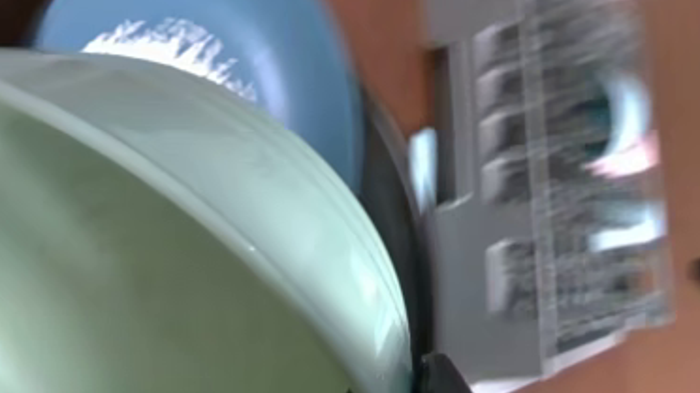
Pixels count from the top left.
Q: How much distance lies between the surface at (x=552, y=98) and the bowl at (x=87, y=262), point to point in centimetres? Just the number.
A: 63.0
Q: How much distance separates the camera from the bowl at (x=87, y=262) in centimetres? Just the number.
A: 12.6
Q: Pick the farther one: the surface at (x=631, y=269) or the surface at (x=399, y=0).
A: surface at (x=631, y=269)
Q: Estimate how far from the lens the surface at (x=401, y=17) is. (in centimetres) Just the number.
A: 53.7
